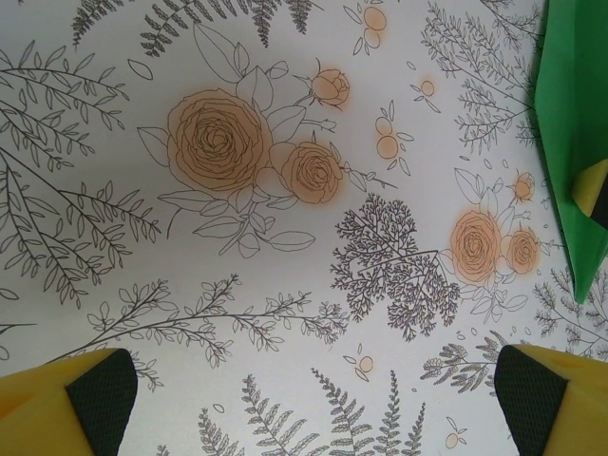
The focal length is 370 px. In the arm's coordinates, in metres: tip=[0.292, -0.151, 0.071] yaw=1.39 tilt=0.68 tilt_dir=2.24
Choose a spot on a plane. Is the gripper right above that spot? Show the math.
Plane: at (570, 124)
Going straight down, the gripper lands at: (243, 323)
Offset right in the image ≈ 0.215 m
Offset up in the image ≈ 0.104 m
Image right, in the arm's axes = (cos(yaw), sin(yaw)) = (cos(1.39), sin(1.39)) = (0.180, 0.984)
Image up, in the arm's axes = (-sin(yaw), cos(yaw)) = (-0.984, 0.180)
Move = offset right × image right + offset up × image up = 0.215 × (0.180, 0.984) + 0.104 × (-0.984, 0.180) = (-0.064, 0.230) m
Target = tip + move = (0.292, -0.151) + (-0.064, 0.230) = (0.228, 0.079) m
Distance to move = √((-0.064)² + 0.230²) = 0.239 m
Lined up (within 0.02 m)? 0.239 ≥ 0.02, so no
